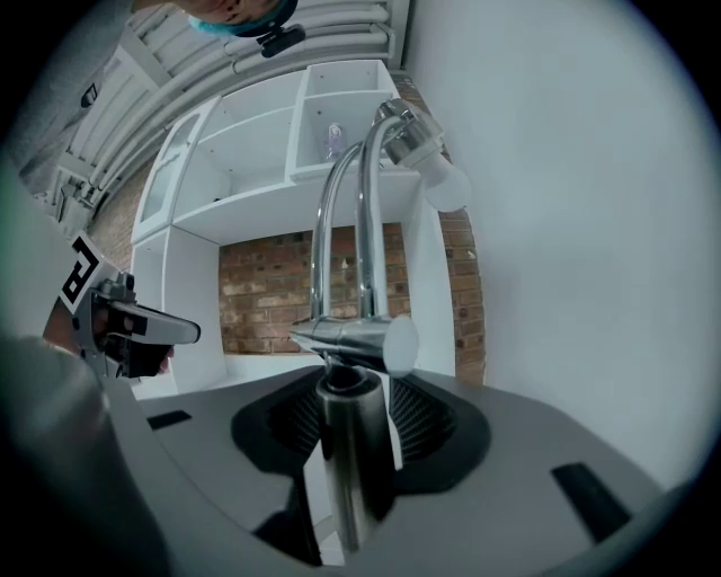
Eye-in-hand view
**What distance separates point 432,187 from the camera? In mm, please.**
149

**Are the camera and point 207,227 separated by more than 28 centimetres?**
yes

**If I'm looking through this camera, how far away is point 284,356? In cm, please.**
52.3

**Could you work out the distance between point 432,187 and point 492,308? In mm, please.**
591

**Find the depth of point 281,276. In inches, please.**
23.7

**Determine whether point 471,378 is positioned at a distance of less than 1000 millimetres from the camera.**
yes

